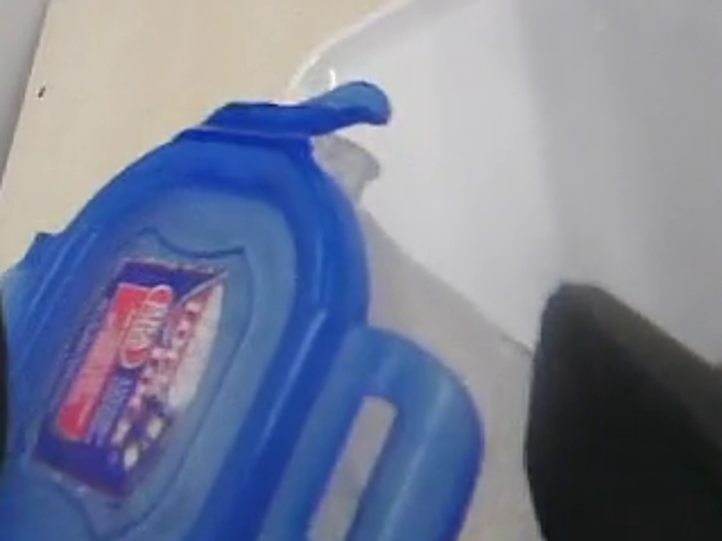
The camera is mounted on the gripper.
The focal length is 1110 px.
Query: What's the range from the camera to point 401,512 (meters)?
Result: Approximately 0.138 m.
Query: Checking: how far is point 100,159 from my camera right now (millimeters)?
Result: Approximately 586 mm.
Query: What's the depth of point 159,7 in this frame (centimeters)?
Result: Approximately 61.7 cm.
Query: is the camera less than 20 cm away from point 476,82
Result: No.
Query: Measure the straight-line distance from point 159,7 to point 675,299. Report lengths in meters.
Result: Approximately 0.390 m.
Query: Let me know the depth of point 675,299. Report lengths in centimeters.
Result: Approximately 32.1 cm.
